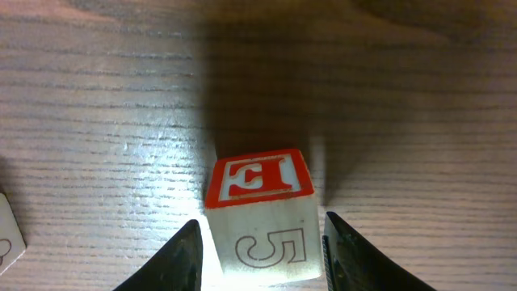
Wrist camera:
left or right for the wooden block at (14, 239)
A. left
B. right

A

